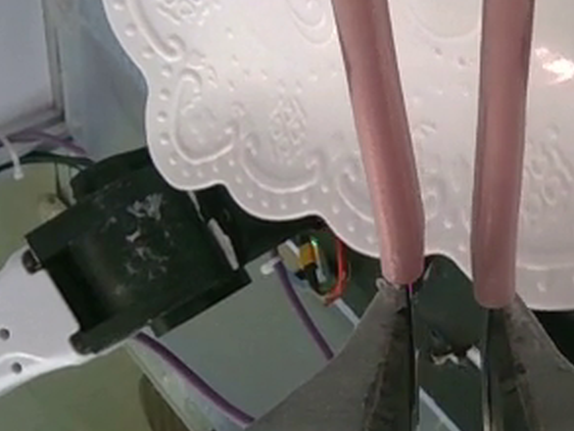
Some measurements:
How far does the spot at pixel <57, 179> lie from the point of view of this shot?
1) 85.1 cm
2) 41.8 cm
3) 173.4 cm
1
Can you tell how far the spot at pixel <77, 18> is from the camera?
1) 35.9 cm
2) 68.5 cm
2
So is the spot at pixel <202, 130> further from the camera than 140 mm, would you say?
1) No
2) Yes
2
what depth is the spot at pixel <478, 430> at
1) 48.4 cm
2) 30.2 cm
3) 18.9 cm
1
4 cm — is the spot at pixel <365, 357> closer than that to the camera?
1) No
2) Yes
1
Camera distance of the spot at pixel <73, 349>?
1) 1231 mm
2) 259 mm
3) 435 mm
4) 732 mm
3
